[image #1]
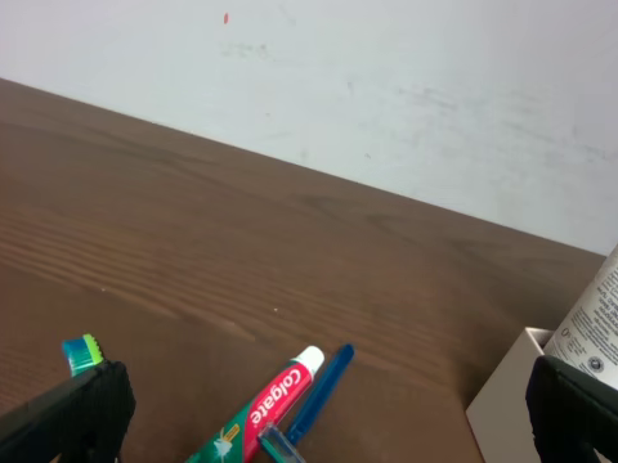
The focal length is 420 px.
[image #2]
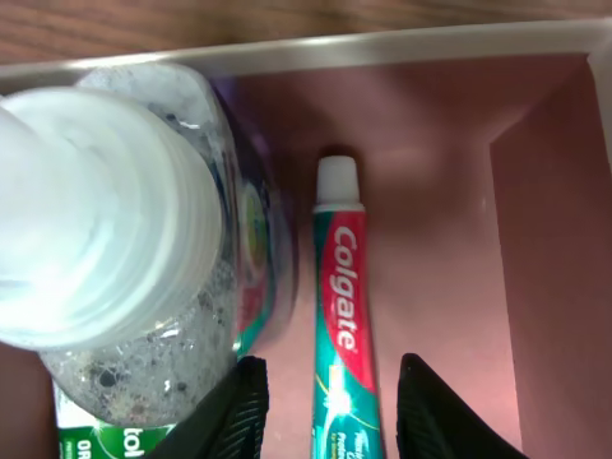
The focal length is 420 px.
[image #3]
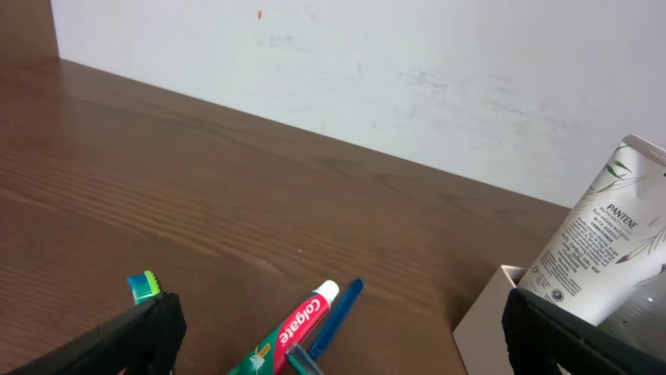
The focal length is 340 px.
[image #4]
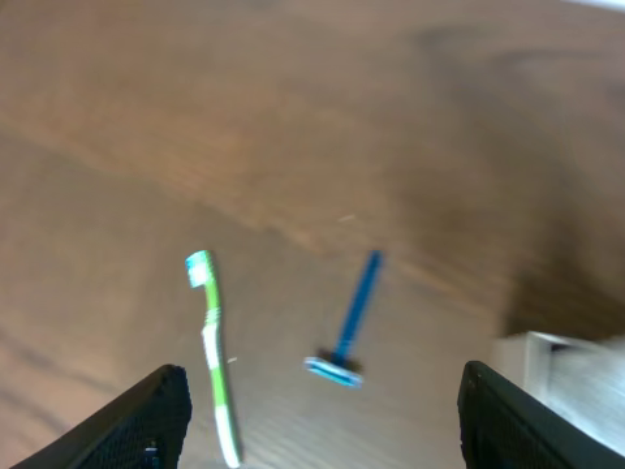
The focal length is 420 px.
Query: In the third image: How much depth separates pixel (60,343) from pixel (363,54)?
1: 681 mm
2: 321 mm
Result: 2
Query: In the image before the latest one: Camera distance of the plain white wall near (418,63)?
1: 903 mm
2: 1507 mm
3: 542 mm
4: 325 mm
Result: 3
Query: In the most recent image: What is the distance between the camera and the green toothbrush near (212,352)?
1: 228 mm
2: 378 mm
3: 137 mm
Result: 2
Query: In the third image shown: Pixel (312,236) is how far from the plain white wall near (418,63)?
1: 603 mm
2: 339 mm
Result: 2
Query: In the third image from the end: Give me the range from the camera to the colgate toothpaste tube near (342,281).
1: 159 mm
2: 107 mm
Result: 1
